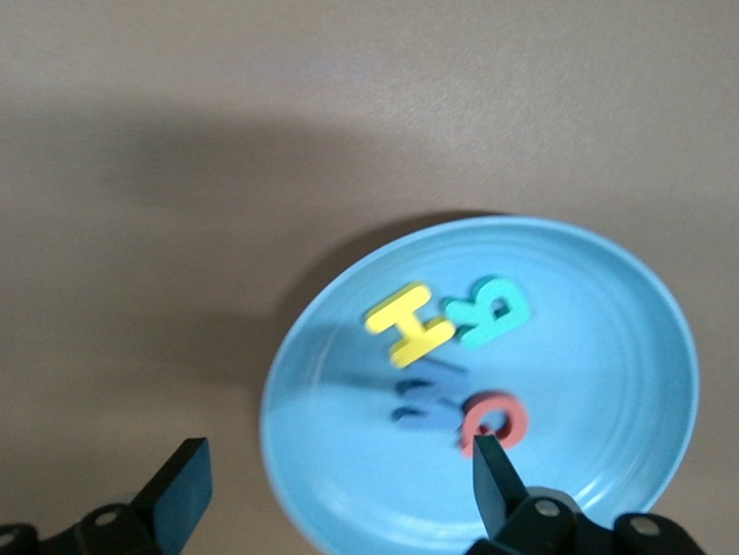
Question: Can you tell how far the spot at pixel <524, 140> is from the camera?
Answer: 18.6 cm

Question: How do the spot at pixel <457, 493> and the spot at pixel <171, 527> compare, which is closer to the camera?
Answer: the spot at pixel <171, 527>

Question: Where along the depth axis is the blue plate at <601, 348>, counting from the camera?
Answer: 21.1 cm

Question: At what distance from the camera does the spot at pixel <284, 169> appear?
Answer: 18.5 cm

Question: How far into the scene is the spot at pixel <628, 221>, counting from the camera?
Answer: 19.8 cm

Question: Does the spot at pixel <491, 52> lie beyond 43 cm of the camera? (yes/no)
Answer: no

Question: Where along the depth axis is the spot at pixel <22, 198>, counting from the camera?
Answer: 18.3 cm

